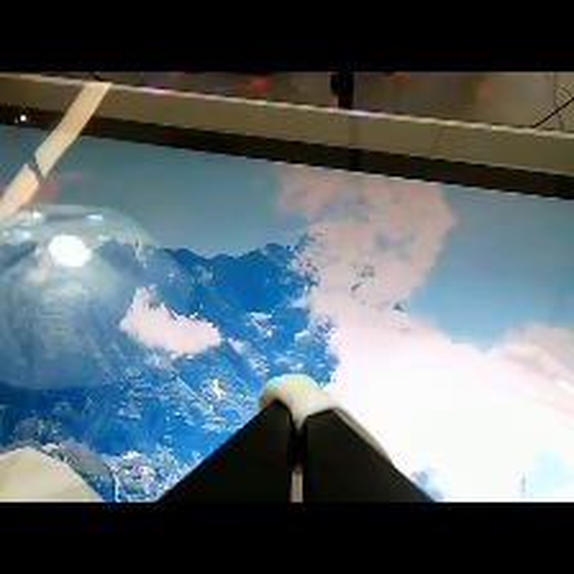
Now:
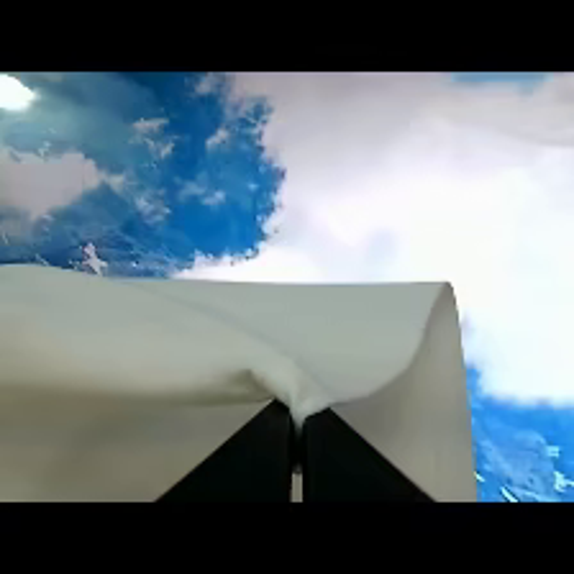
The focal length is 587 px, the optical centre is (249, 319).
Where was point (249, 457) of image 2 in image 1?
on the gripper
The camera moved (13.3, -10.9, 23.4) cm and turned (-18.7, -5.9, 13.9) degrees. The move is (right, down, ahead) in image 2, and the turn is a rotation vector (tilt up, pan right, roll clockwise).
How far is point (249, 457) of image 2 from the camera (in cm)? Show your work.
Same point in image 1: it moves with the camera, so can't triangulate
Depth ≈ 12.0 cm
